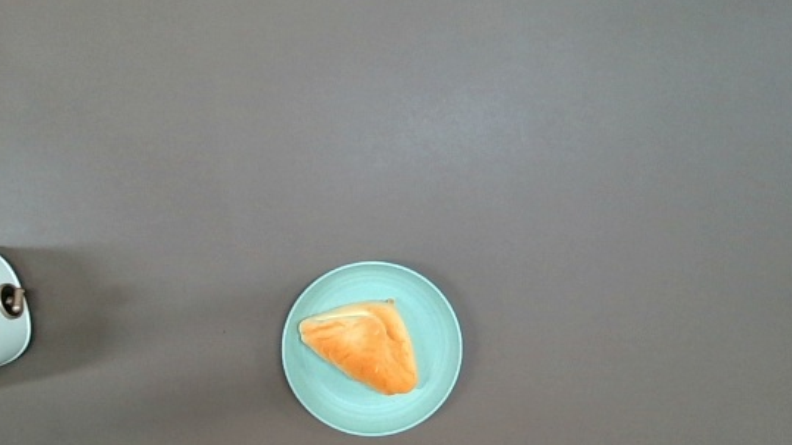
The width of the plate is 0.200 meters.
